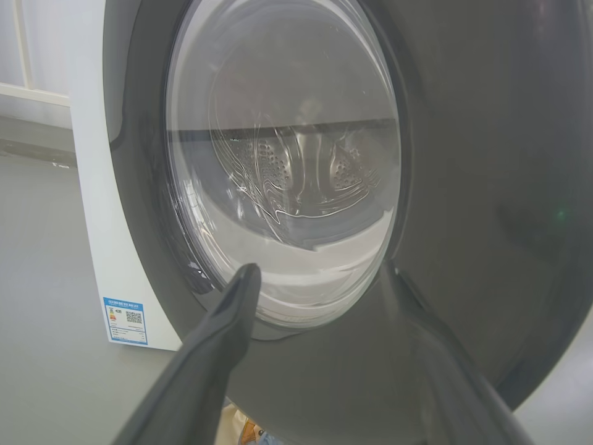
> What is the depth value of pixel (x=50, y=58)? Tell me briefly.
Around 126.0 centimetres.
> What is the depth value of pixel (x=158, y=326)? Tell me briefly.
Around 58.1 centimetres.
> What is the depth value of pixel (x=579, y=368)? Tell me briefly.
Around 75.9 centimetres.
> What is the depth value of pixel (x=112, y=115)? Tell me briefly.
Around 38.2 centimetres.
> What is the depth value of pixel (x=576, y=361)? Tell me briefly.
Around 78.3 centimetres.
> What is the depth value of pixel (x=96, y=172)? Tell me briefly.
Around 44.9 centimetres.
